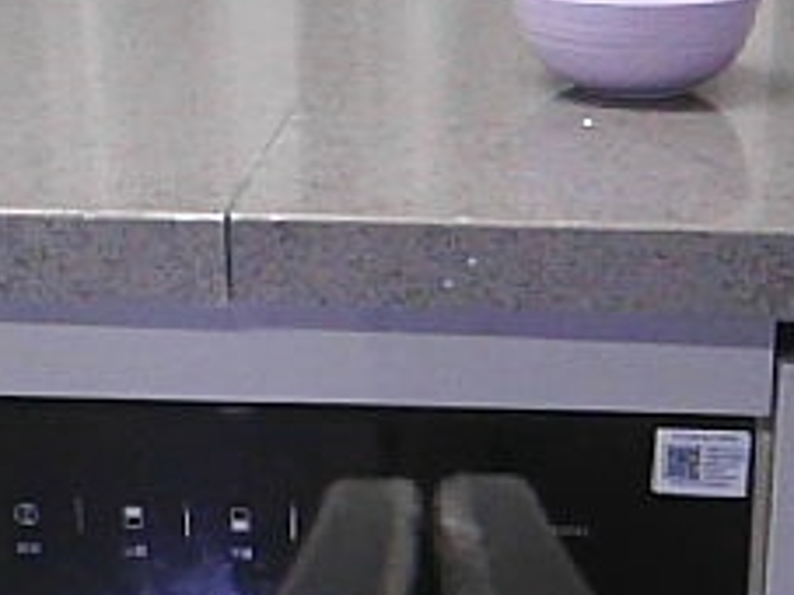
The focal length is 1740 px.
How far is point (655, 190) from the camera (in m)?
0.751
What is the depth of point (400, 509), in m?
0.111
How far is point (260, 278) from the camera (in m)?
0.716
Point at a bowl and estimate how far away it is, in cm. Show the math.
Location: (617, 26)
Endpoints: (522, 29), (750, 29)
Apparent span = 750 - 522 = 228 px
True span ≈ 11.5 cm
Depth = focal length × true span / apparent span = 1740 × 11.5 / 228 = 87.8 cm
